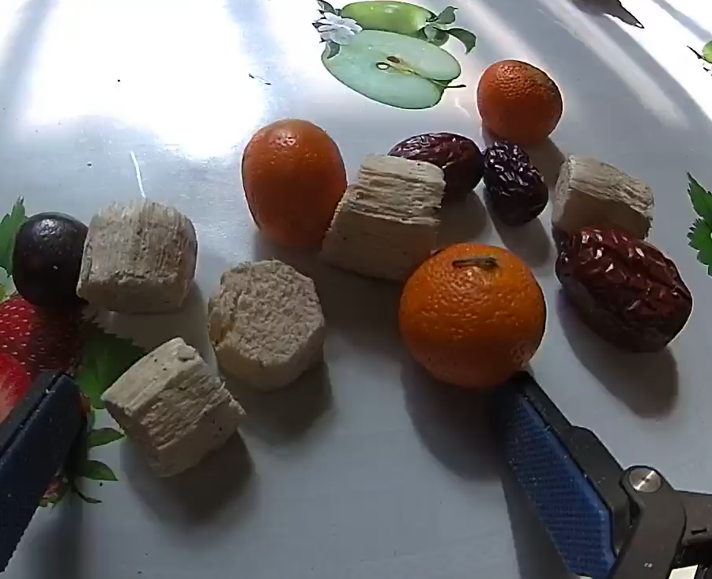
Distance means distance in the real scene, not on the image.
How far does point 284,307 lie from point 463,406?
0.170 ft

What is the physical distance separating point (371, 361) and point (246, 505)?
1.85 inches

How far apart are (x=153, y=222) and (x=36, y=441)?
0.06 metres

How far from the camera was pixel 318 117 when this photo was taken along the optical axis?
0.16 m

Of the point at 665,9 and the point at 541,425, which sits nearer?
the point at 541,425

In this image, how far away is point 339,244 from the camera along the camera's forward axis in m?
0.12

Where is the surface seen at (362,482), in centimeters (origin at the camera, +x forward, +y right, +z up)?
(10.7, 0.3, -4.5)

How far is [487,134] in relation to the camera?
17.2cm

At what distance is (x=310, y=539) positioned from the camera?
99 mm

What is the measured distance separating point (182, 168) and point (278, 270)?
6.0 cm

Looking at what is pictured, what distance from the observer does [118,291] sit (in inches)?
3.93

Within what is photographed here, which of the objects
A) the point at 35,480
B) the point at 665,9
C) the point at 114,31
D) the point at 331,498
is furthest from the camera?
the point at 665,9

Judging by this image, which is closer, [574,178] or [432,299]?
[432,299]

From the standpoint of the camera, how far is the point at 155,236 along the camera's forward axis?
103 mm

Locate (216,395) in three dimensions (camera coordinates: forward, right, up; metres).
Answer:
(0.093, -0.027, -0.022)

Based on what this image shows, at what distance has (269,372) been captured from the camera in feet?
0.34

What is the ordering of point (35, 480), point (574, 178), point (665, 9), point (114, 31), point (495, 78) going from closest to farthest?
point (35, 480) < point (574, 178) < point (495, 78) < point (114, 31) < point (665, 9)

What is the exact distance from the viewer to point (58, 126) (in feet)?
0.49

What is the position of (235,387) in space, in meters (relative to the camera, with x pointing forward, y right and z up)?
(0.115, -0.029, -0.024)

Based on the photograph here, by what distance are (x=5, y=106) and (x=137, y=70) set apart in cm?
6.1

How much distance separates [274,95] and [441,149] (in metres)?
0.07

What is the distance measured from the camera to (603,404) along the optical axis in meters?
0.12

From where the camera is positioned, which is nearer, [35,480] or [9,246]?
[35,480]
